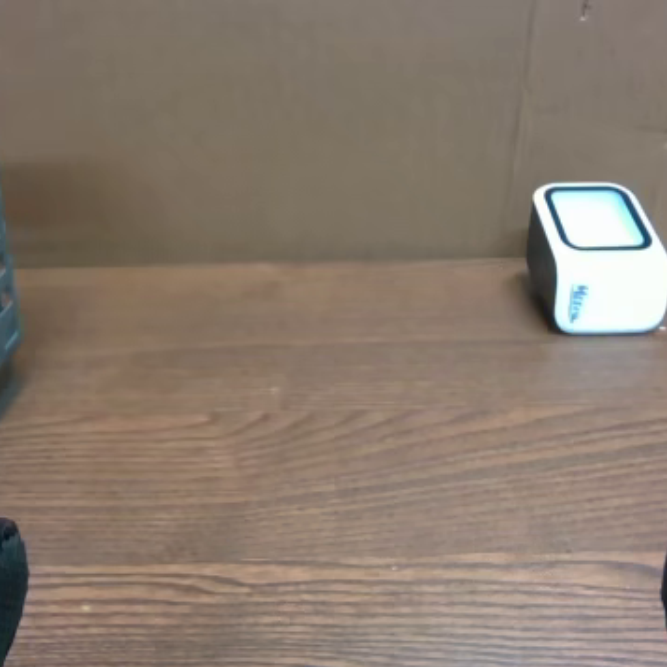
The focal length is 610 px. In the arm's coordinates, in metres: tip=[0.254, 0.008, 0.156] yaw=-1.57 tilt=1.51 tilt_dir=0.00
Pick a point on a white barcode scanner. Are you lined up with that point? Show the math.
White barcode scanner: at (598, 260)
Spot straight below the gripper: below the image
Error right in the image ~ 0.201 m
Error up in the image ~ 0.365 m
Image right, in the arm's axes = (cos(yaw), sin(yaw)) = (cos(-1.57), sin(-1.57)) = (0.001, -1.000)
Image up, in the arm's axes = (-sin(yaw), cos(yaw)) = (1.000, 0.001)
Move = error right * image right + error up * image up = 0.201 * (0.001, -1.000) + 0.365 * (1.000, 0.001) = (0.365, -0.201) m
New position = tip + move = (0.254, 0.008) + (0.365, -0.201) = (0.619, -0.193) m
Distance to move = sqrt(0.365**2 + (-0.201)**2) = 0.417 m
Lined up (within 0.02 m)? 0.417 >= 0.02, so no
